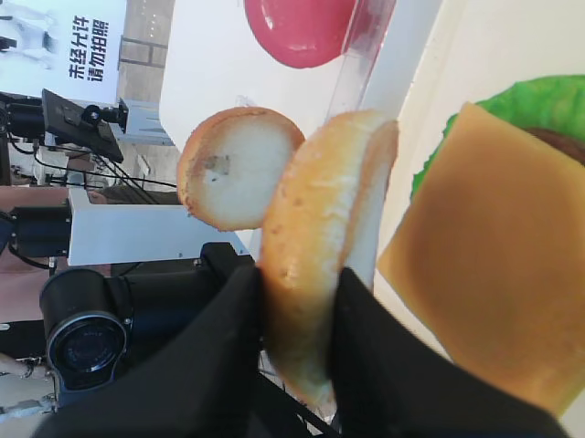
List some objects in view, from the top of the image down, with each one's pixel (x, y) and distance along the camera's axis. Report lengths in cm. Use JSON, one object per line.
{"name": "red tomato slice", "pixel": [298, 34], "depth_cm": 26.4}
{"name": "white sign", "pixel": [69, 48], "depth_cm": 246.3}
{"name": "green lettuce leaf", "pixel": [557, 103], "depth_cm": 16.9}
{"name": "brown burger patty", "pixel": [548, 136], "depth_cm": 15.5}
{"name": "orange cheese slice", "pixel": [488, 253], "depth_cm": 15.9}

